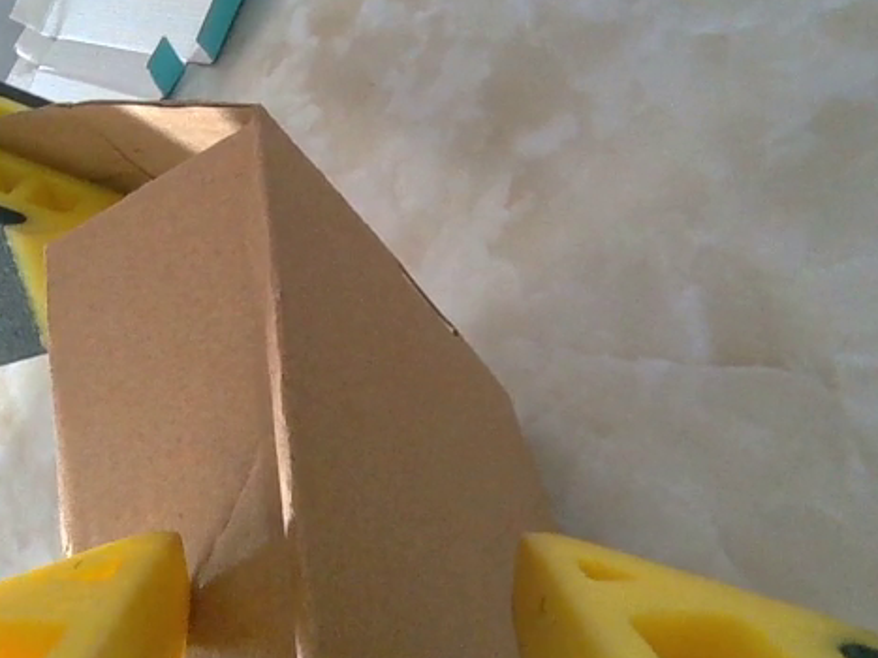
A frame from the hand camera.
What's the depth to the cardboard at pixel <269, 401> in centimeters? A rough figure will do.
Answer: approx. 10 cm
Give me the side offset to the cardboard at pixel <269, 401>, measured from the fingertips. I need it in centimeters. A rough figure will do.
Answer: left 1 cm
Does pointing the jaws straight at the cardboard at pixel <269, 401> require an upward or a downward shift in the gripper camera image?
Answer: up
